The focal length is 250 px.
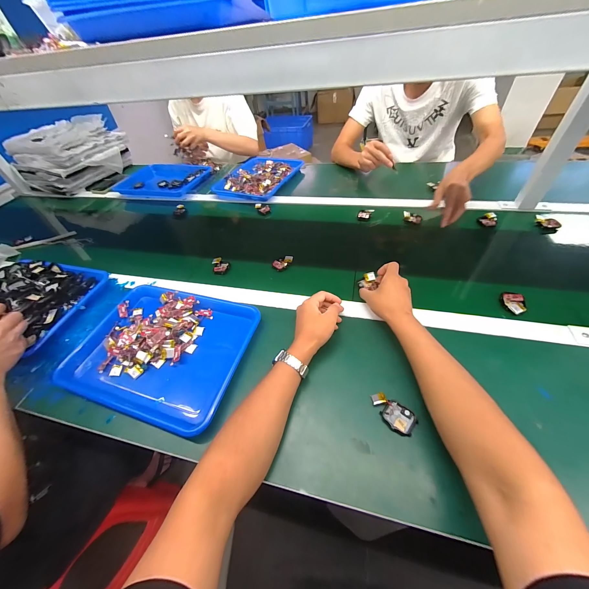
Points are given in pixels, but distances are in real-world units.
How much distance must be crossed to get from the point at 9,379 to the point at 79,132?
98.4 cm

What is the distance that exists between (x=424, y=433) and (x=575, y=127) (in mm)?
719

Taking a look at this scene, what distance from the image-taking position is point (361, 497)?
0.327 metres

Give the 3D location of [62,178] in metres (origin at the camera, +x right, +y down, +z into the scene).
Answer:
(-0.881, -0.438, 0.951)

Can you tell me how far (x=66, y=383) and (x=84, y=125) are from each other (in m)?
1.085

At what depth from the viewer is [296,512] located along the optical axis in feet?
1.670

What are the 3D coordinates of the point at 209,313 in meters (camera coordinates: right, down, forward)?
(-0.182, 0.040, 0.541)

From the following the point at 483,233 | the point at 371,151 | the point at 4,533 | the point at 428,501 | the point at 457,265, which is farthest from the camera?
the point at 457,265

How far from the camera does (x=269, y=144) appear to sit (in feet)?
7.973

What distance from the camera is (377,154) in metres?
0.744

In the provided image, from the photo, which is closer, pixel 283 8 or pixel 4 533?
pixel 283 8

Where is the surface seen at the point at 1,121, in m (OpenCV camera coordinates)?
(-1.093, -0.647, 0.935)

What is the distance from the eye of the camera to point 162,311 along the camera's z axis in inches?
21.11

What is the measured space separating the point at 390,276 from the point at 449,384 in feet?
0.684

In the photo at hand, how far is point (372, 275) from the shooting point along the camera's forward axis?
0.550 meters

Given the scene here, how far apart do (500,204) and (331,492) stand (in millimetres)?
826

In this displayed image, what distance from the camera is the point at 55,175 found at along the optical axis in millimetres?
963

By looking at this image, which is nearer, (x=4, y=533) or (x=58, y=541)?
(x=4, y=533)

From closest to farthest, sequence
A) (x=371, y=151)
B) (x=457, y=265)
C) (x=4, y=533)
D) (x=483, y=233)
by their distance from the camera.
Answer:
1. (x=4, y=533)
2. (x=371, y=151)
3. (x=483, y=233)
4. (x=457, y=265)

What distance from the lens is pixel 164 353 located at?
466mm

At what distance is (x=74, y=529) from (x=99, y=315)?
0.428 m

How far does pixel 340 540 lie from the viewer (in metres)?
0.484

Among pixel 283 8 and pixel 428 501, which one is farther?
pixel 428 501
